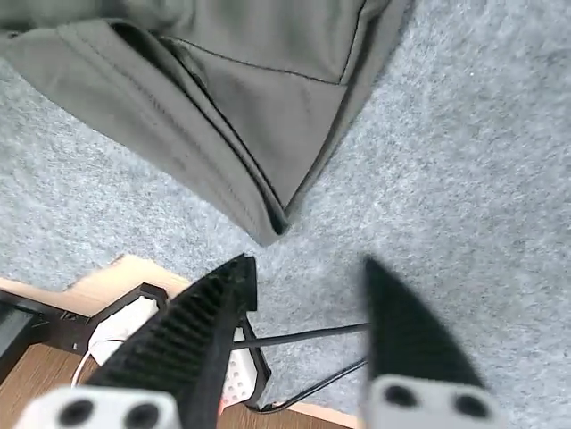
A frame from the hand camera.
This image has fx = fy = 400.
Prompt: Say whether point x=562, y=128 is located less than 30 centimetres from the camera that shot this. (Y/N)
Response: Y

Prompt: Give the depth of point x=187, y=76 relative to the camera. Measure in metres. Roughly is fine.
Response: ~0.16 metres

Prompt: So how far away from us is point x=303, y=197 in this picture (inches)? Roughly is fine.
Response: ~7 inches

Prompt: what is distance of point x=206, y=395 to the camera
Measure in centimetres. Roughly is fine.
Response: ~9 centimetres

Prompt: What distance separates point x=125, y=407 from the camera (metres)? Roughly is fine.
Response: ~0.07 metres

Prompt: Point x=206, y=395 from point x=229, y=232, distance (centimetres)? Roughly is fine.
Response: ~12 centimetres

